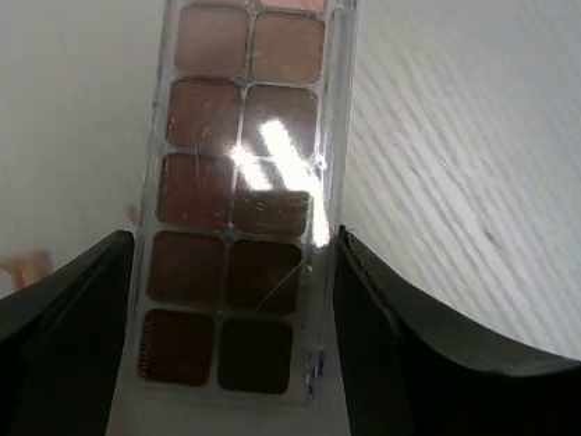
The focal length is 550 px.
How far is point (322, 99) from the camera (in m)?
0.14
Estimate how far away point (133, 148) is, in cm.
15.7
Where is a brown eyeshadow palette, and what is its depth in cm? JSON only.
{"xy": [233, 277], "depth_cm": 13.9}
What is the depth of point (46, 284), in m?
0.10
